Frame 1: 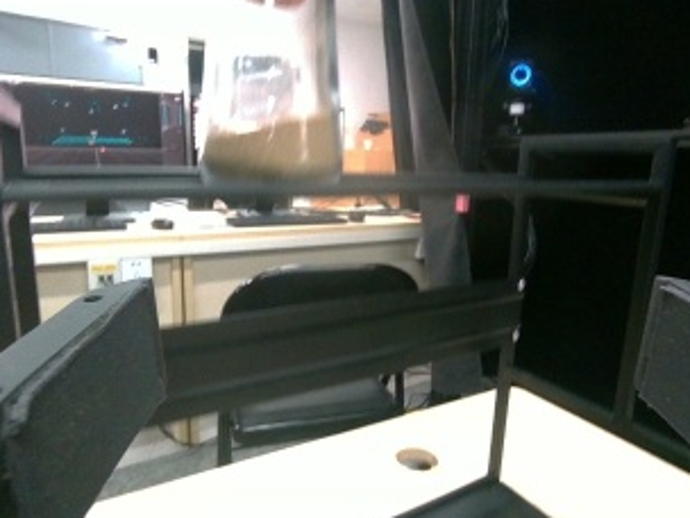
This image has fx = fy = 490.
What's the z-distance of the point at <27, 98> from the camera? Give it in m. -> Approximately 1.52 m.
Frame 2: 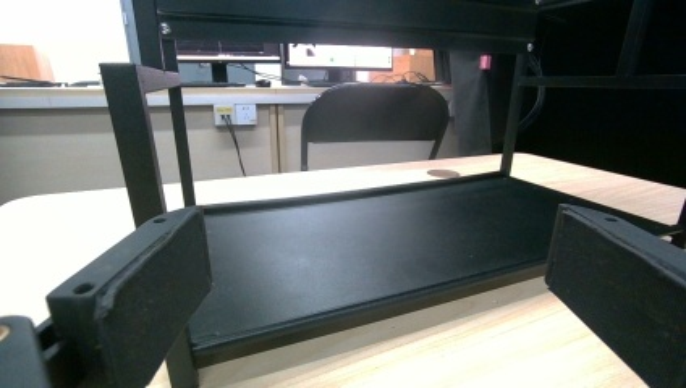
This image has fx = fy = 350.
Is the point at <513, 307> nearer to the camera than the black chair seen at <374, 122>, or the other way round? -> The point at <513, 307>.
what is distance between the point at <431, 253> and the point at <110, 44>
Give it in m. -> Approximately 3.50 m.
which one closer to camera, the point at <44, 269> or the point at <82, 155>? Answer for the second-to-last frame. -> The point at <44, 269>.
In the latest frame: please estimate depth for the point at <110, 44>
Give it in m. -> Approximately 2.88 m.
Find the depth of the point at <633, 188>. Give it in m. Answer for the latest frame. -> Approximately 0.53 m.
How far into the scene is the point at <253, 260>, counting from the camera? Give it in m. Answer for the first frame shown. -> Approximately 1.63 m.
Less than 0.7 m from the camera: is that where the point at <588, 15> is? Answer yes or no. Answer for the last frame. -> No.
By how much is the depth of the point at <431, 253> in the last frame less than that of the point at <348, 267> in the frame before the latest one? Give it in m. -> 0.73 m.
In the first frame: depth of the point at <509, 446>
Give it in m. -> Approximately 0.60 m.
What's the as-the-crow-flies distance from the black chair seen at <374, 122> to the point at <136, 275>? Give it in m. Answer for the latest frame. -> Approximately 1.07 m.
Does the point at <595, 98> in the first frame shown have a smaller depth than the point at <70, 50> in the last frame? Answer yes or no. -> Yes.
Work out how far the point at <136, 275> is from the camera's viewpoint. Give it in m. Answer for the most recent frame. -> Approximately 0.06 m.
